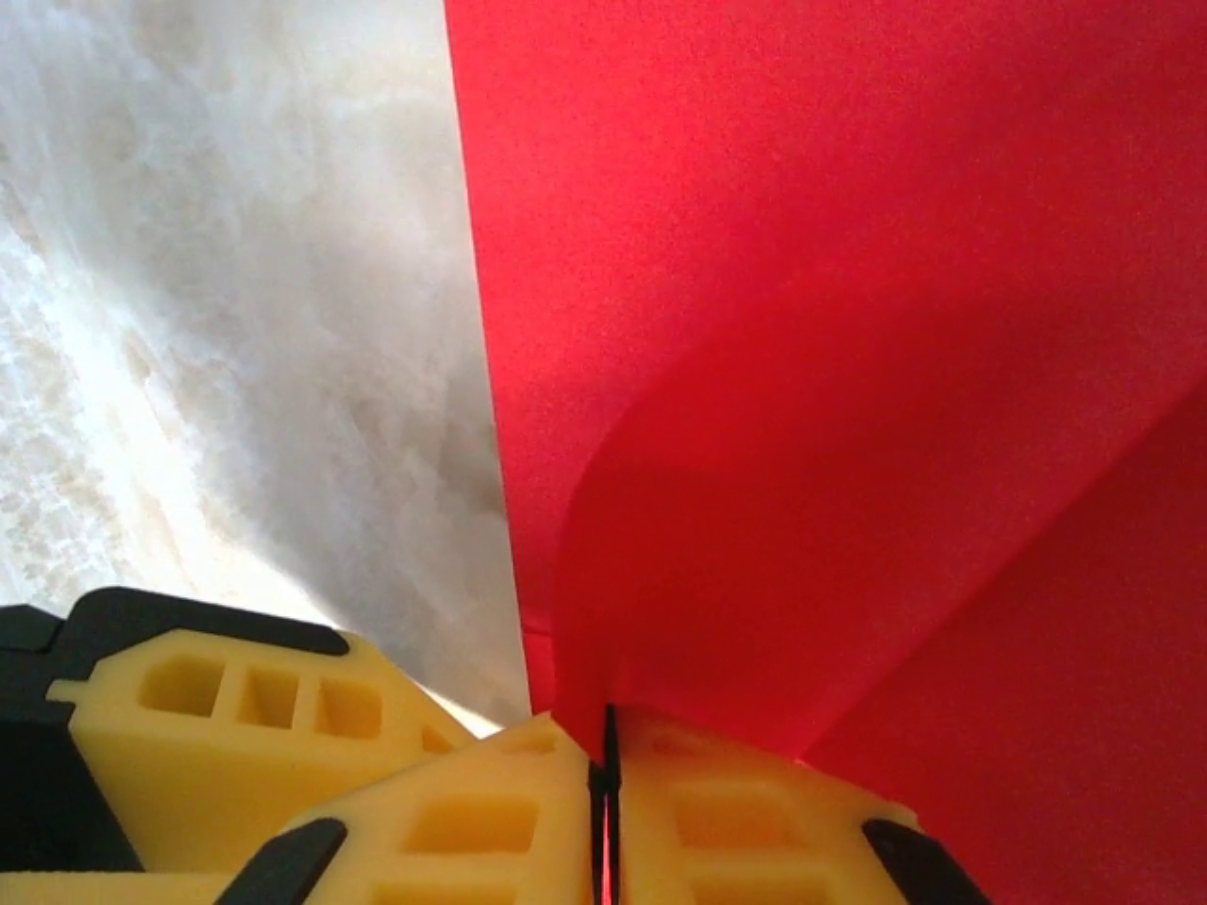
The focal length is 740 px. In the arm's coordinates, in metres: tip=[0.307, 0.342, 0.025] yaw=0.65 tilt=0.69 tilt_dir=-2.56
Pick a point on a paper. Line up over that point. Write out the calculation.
Paper: pixel (851, 376)
Where the gripper would land: (657, 696)
Gap right in the picture ≈ 0.019 m
Gap up in the picture ≈ 0.048 m
Picture right, in the arm's axes = (cos(yaw), sin(yaw)) = (cos(0.65), sin(0.65)) = (0.796, 0.605)
Picture up, in the arm's axes = (-sin(yaw), cos(yaw)) = (-0.605, 0.796)
Move = gap right * picture right + gap up * picture up = 0.019 * (0.796, 0.605) + 0.048 * (-0.605, 0.796) = (-0.014, 0.050) m
Goal = tip + move = (0.307, 0.342) + (-0.014, 0.050) = (0.293, 0.392) m
Distance to move = sqrt((-0.014)^2 + 0.050^2) = 0.052 m
Lined up before the move (within 0.02 m)? 0.052 >= 0.02, so no
